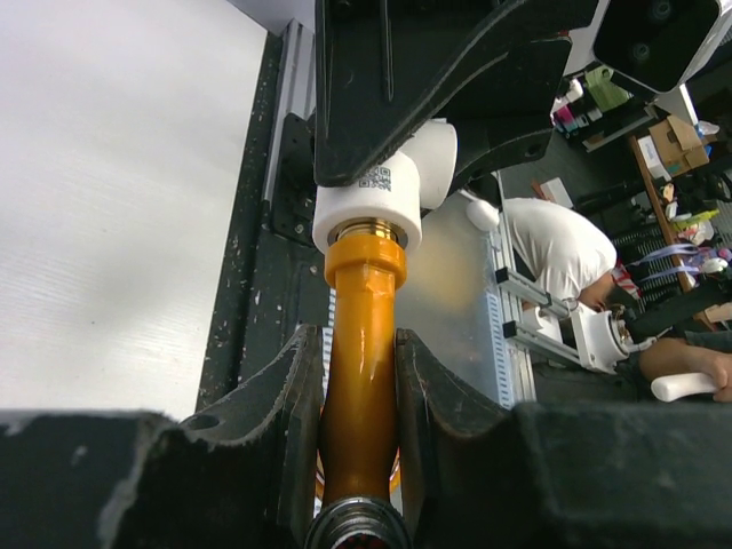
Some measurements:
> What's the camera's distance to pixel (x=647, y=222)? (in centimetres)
359 centimetres
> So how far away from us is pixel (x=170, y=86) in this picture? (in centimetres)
51 centimetres
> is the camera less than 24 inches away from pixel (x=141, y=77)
yes
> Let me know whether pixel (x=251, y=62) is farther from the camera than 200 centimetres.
no
